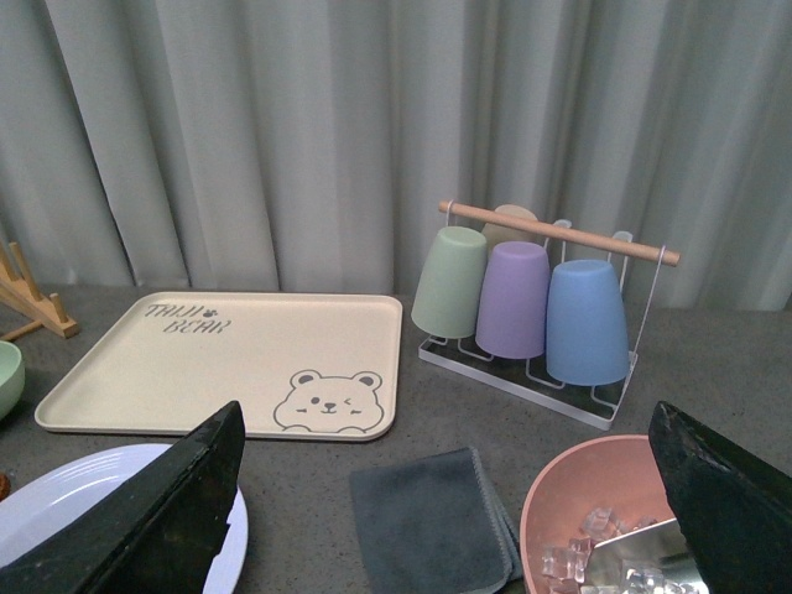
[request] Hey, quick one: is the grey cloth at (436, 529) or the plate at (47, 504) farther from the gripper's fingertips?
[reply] plate
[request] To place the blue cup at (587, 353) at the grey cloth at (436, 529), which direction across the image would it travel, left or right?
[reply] left
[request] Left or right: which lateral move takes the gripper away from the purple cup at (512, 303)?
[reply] left
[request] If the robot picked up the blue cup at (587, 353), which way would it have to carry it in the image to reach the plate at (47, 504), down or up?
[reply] down
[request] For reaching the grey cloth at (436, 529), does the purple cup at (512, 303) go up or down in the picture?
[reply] down
